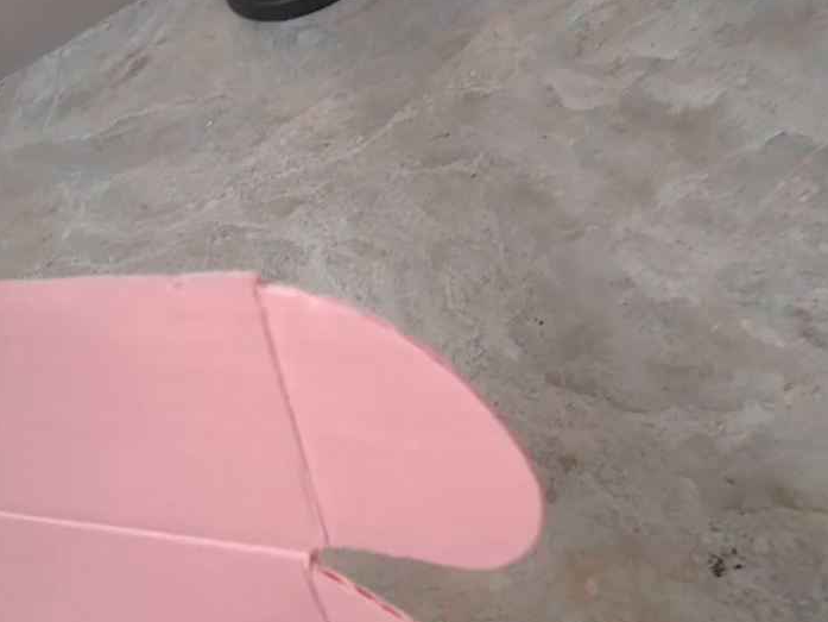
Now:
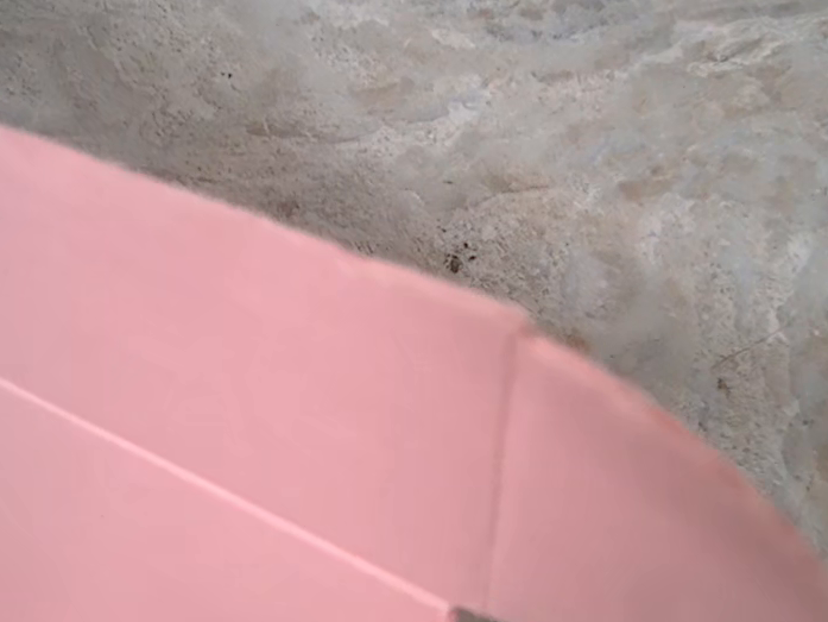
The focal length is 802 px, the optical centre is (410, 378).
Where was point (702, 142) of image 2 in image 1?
out of view
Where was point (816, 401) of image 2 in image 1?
out of view
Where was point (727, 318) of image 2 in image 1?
out of view
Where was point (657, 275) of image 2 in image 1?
out of view
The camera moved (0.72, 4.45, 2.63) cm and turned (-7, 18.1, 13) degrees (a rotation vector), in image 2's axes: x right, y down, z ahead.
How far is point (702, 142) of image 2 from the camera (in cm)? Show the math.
Same point in image 1: out of view, so can't triangulate
Estimated depth ≈ 26.9 cm
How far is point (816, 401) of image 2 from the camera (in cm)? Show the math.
Same point in image 1: out of view, so can't triangulate
Estimated depth ≈ 23.3 cm
